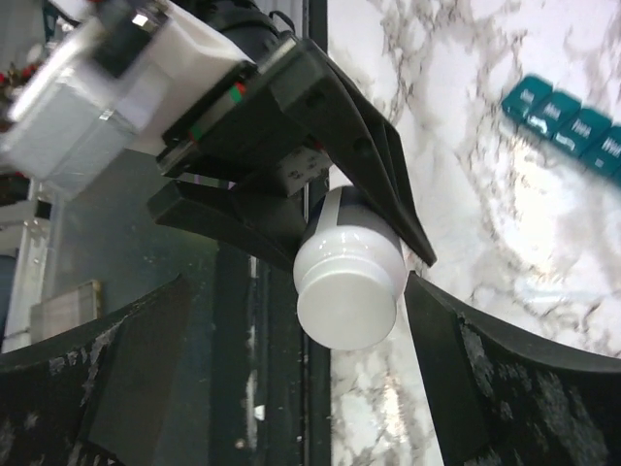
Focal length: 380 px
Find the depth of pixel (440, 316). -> 11 centimetres
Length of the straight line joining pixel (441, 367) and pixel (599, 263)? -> 30 centimetres
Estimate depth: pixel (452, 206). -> 39 centimetres
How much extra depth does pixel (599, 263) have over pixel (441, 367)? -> 22 centimetres
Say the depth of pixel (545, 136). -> 35 centimetres
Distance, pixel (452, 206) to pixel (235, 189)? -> 26 centimetres
